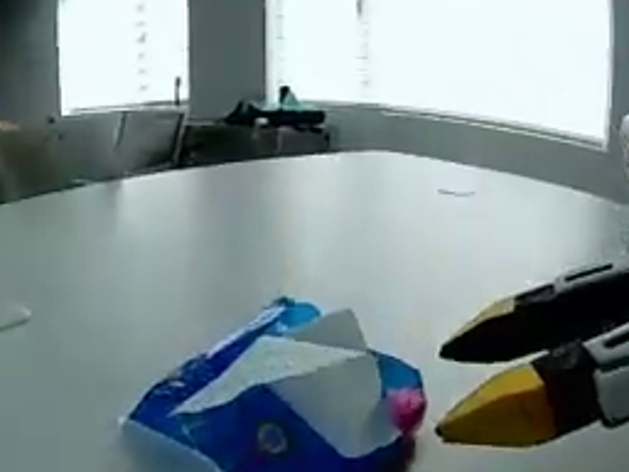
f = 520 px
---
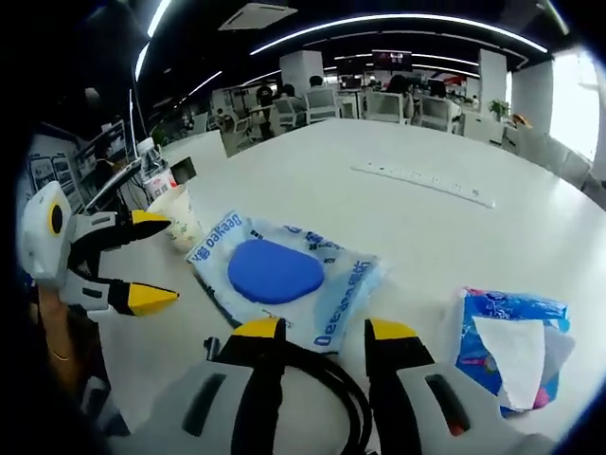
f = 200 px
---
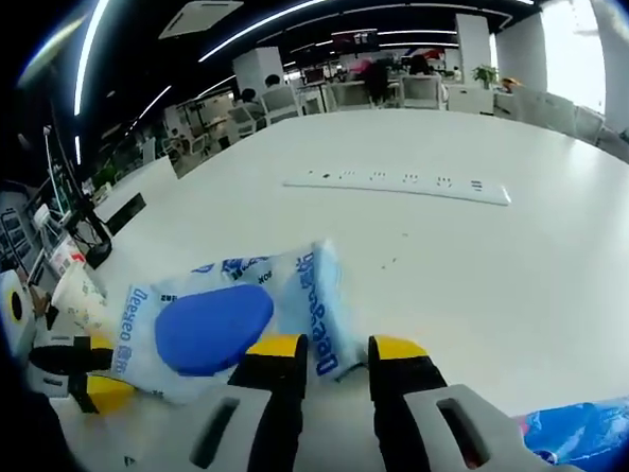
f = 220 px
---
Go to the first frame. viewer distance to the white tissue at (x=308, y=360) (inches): 7.9
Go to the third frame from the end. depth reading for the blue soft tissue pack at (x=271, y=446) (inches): 6.7
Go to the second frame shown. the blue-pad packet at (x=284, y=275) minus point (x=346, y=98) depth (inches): -94.5
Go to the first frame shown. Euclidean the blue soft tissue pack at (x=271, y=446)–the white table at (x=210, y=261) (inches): 15.3
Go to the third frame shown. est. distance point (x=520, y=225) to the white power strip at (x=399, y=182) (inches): 6.1
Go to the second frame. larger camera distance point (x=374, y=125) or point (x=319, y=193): point (x=374, y=125)
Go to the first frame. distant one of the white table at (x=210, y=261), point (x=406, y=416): white table at (x=210, y=261)
